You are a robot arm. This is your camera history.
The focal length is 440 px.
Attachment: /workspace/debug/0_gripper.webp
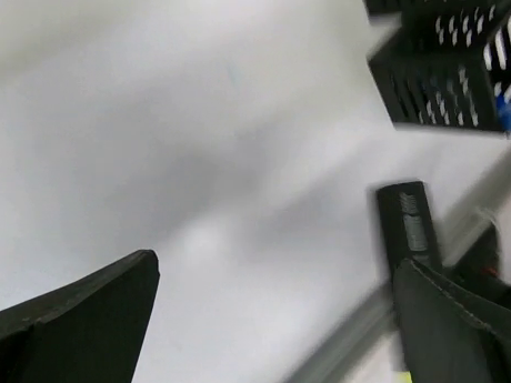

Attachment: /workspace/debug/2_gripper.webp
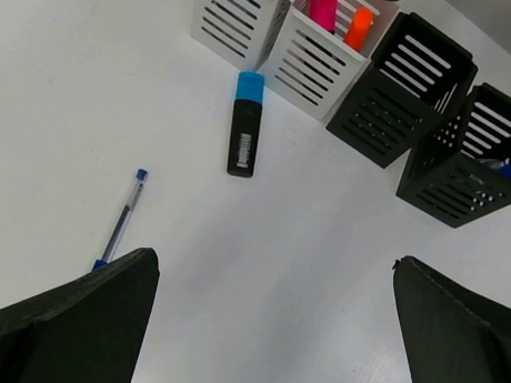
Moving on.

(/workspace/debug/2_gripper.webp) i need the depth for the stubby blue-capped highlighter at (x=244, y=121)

40.9 centimetres.

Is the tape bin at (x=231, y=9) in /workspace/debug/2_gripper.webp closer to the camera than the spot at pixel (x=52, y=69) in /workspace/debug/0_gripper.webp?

Nope.

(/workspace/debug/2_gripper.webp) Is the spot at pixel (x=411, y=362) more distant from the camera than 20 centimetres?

Nope.

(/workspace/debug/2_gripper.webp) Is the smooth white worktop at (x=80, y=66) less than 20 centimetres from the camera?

Nope.

